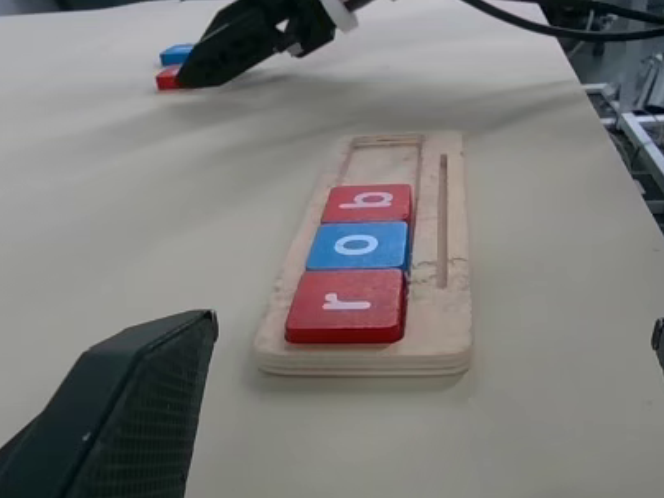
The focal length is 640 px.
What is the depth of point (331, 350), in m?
0.168
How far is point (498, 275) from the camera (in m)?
0.204
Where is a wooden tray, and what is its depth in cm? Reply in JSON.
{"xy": [434, 345], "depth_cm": 16.5}
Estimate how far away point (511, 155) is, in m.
0.283
